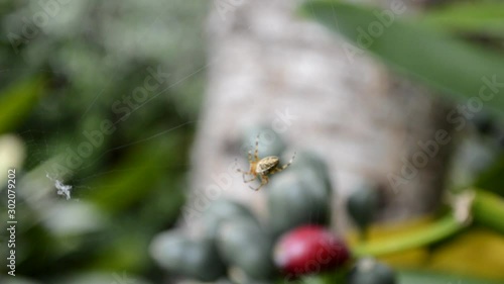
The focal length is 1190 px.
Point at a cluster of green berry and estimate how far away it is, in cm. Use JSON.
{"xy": [274, 238], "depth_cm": 36.2}
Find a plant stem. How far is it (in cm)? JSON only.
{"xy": [410, 239], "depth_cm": 39.6}
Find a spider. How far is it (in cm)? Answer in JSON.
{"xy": [262, 167], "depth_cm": 33.8}
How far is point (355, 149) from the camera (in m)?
0.55
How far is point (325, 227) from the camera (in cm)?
35.9
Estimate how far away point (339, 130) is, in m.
0.56
